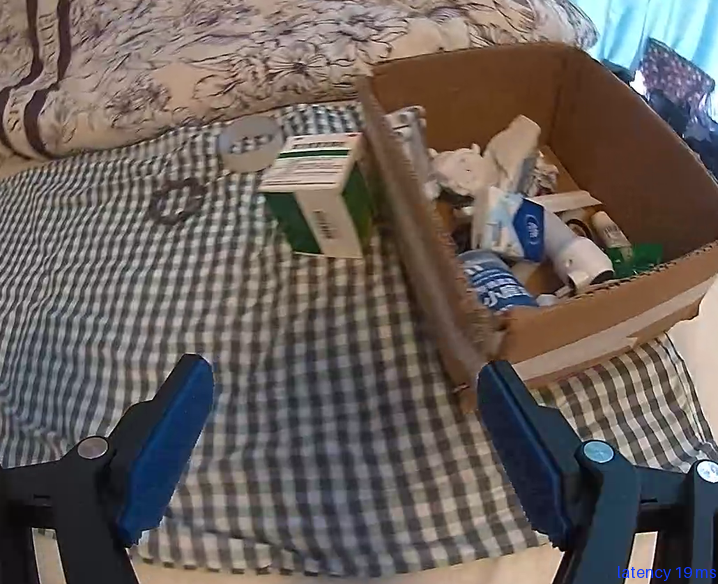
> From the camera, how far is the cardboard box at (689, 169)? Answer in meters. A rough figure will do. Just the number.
0.26
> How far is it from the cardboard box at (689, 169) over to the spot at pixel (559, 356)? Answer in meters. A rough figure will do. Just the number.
0.19
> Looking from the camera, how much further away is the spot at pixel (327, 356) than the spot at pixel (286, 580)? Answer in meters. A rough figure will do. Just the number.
0.10
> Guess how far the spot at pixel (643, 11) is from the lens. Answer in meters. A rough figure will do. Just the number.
1.20
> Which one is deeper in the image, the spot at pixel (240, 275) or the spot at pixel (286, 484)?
spot at pixel (240, 275)
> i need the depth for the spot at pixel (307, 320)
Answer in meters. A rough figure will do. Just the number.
0.38
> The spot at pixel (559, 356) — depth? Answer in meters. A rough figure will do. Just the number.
0.25
